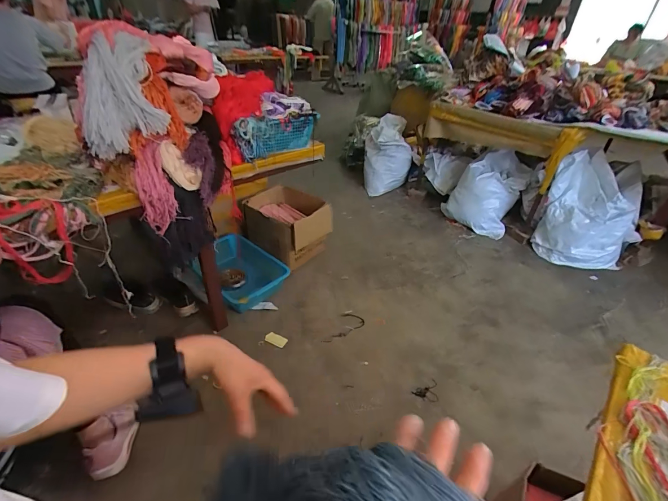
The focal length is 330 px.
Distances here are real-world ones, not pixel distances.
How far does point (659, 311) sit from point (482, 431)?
3.940 feet

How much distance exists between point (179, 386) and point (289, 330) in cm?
93.6

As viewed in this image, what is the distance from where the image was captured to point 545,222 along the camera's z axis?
1811mm

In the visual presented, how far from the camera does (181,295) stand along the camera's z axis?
136.5cm

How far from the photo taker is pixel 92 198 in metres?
0.785

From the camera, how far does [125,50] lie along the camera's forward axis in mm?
796

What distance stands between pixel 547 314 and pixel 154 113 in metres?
1.692

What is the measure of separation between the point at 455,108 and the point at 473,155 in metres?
0.581

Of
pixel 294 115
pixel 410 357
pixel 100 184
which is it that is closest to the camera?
pixel 100 184

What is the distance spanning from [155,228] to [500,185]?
178.7 cm

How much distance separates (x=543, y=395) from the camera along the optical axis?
1174mm

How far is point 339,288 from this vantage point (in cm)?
150.5

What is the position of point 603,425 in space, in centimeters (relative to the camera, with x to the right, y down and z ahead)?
(33.8, 21.9, 40.8)

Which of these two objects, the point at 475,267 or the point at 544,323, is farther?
the point at 475,267

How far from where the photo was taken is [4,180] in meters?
0.752

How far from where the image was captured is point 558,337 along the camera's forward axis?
4.550 ft

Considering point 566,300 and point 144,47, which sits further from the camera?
point 566,300

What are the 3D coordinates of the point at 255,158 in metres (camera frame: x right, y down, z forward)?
(-0.247, -0.292, 1.029)

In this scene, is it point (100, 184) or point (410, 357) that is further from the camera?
point (410, 357)

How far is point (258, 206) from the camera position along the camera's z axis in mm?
1638

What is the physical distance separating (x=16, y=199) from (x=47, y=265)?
15.7 centimetres

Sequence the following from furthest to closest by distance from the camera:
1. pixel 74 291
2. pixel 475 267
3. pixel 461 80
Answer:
pixel 461 80
pixel 475 267
pixel 74 291

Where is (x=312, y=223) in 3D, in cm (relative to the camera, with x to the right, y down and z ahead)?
(-9.4, -12.0, 145.2)
